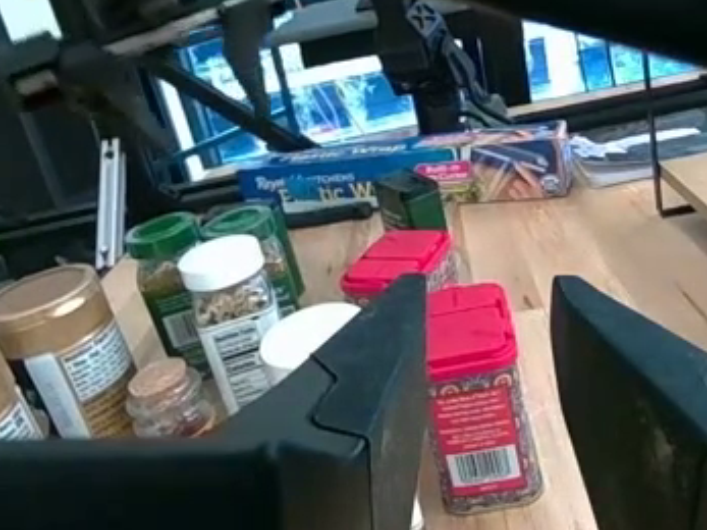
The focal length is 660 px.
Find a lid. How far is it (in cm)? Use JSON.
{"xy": [221, 263], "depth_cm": 34.6}
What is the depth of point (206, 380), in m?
0.402
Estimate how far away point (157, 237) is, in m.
0.406
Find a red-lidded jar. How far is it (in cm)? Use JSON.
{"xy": [487, 467], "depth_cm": 28.7}
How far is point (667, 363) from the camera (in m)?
0.073
